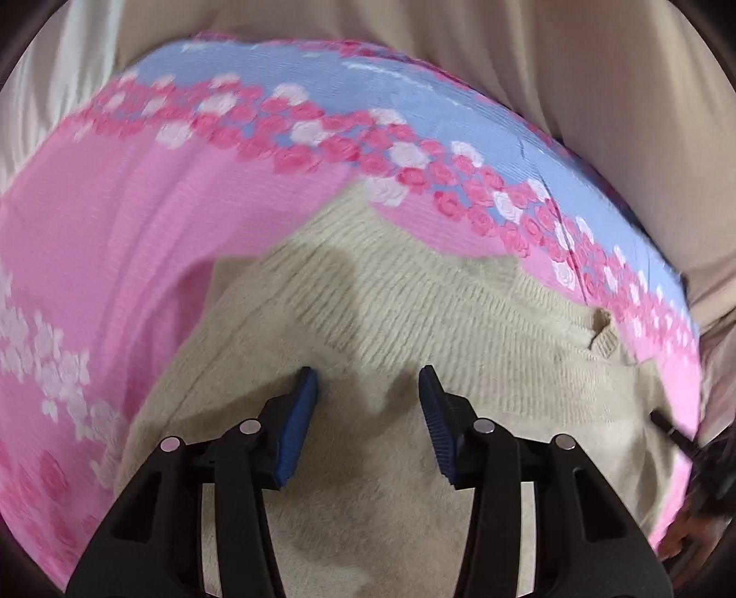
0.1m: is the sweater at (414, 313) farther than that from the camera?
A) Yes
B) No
A
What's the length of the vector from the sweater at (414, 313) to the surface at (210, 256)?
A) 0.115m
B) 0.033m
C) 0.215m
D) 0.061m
A
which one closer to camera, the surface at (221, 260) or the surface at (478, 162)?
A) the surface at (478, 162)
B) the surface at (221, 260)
B
